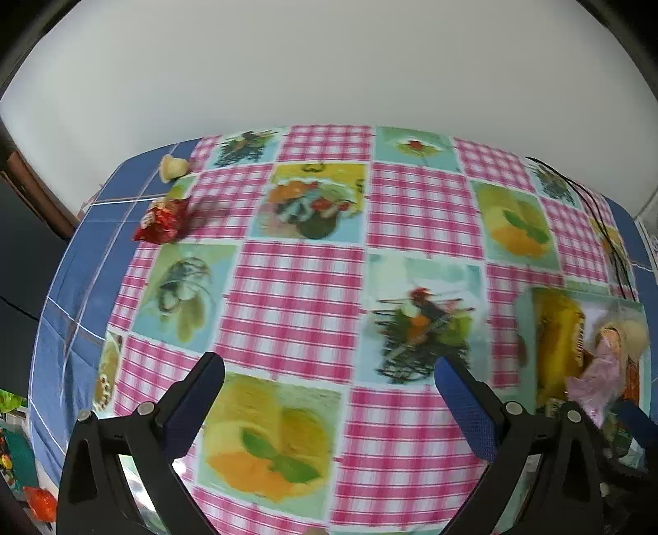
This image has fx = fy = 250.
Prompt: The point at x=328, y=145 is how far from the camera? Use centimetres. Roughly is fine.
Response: Around 30cm

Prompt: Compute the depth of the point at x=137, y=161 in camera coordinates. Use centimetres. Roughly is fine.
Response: Around 39cm

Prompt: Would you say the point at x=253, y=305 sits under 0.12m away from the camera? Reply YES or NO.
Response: NO

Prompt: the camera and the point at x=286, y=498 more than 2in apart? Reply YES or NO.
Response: YES

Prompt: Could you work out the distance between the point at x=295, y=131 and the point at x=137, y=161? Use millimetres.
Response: Around 376mm

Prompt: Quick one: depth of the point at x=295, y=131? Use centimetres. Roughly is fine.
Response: Around 33cm

